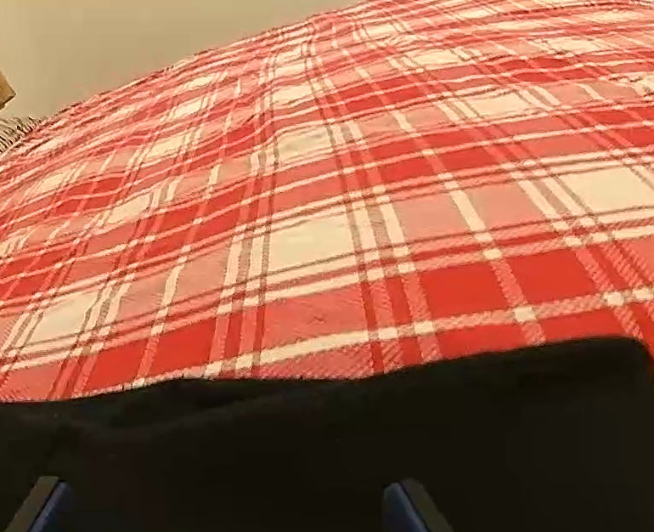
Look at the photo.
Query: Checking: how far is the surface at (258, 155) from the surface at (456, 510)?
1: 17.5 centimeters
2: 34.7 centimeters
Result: 2: 34.7 centimeters
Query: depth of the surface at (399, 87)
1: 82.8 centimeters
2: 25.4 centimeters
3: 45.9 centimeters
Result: 3: 45.9 centimeters
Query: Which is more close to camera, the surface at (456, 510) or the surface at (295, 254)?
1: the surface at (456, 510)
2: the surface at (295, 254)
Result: 1: the surface at (456, 510)
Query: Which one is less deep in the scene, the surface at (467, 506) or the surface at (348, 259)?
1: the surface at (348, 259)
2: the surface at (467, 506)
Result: 2: the surface at (467, 506)
